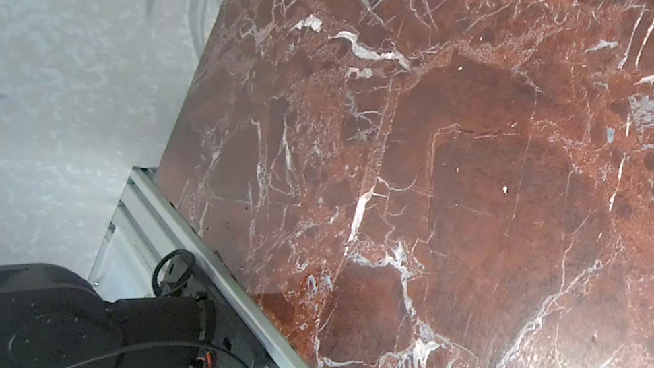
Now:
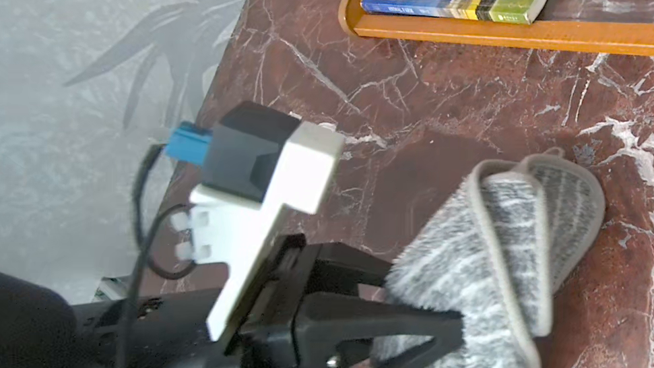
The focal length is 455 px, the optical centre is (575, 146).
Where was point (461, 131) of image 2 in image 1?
[495, 59]
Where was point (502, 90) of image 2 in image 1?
[547, 15]
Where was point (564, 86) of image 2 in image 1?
[625, 18]
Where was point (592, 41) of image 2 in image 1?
out of view
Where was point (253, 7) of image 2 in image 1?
out of view
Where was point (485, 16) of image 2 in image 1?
out of view
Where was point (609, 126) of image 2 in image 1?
out of view
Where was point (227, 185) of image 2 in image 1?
moved
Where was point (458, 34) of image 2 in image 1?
out of view
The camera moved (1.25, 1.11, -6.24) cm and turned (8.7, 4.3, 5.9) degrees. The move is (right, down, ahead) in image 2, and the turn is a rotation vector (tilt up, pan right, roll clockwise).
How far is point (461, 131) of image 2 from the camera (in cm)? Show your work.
In image 1: (495, 59)
Lens distortion: small
With the camera's turn undone = (495, 59) rotated by (-8.7, -4.3, -5.9) degrees = (456, 139)
Shift in y = 139 - 131 = 8 px, too small to triangulate
Estimated depth ≈ 37.9 cm
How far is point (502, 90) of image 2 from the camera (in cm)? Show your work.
In image 1: (547, 15)
Lens distortion: small, but non-square pixels can throw off triangulation
Estimated depth ≈ 37.1 cm
